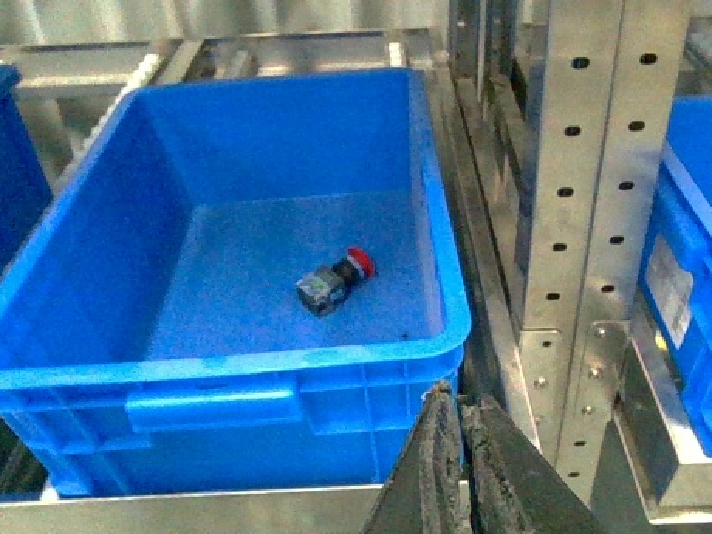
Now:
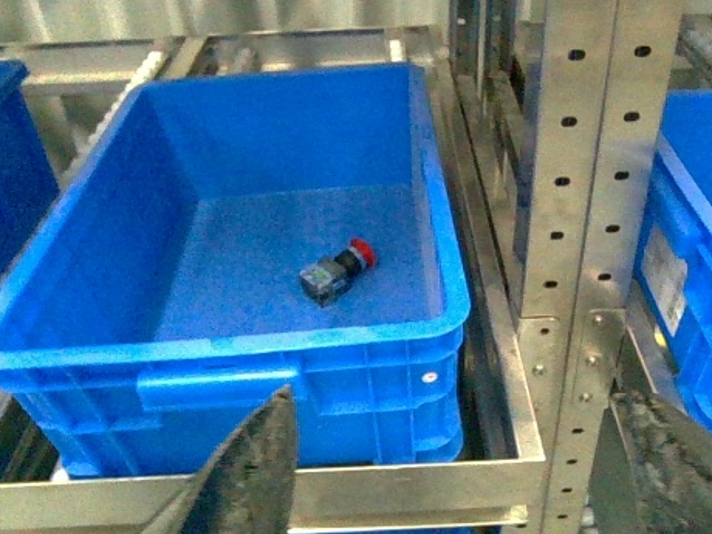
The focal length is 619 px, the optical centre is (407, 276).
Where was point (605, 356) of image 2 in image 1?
[609, 369]
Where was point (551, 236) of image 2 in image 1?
[554, 247]
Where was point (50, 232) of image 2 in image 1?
[39, 243]
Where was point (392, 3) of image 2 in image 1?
[391, 5]
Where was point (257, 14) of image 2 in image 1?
[255, 16]
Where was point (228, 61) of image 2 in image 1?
[225, 64]
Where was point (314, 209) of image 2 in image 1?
[312, 216]
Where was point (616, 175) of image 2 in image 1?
[621, 185]
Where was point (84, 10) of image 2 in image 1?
[79, 11]
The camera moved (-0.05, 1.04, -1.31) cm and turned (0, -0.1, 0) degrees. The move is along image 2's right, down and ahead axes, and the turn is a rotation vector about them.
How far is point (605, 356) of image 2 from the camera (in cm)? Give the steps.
In image 1: (609, 369)
Lens distortion: small
With the camera's turn undone = (609, 369) rotated by (0, 0.1, 0) degrees = (610, 369)
Parallax in y = 369 - 356 = 13 px
Pixels from centre = 369 - 276 = 93 px
Depth = (focal length * move down - pixels from centre * move ahead) / parallax = (619 * 1.04 - 93 * (-1.31)) / 13 = (643.76 - (-121.83)) / 13 = 765.59 / 13 = 58.9 cm
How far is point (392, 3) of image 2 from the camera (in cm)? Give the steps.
In image 1: (391, 5)
Lens distortion: small
With the camera's turn undone = (391, 5) rotated by (0, 0.1, 0) degrees = (392, 5)
Parallax in y = 5 - 3 = 2 px, too small to triangulate
Depth by eye ~ 115.5 cm
